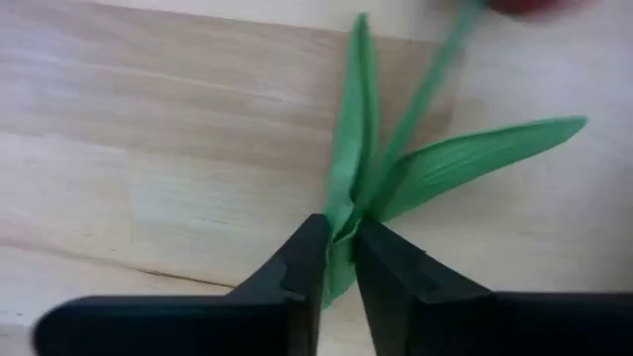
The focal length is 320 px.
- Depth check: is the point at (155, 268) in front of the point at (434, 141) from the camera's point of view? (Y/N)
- N.
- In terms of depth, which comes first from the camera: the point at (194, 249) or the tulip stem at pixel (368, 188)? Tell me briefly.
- It looks like the tulip stem at pixel (368, 188) is nearer.
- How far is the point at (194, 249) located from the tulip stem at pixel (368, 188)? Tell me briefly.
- About 7.3 centimetres.
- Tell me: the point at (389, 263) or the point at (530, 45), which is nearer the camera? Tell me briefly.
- Pretty sure it's the point at (389, 263).
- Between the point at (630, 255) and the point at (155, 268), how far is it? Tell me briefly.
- Estimated: 17.8 centimetres.
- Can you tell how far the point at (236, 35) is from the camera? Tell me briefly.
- The depth is 9.9 centimetres.
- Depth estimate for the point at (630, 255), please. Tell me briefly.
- Depth: 11.3 centimetres.
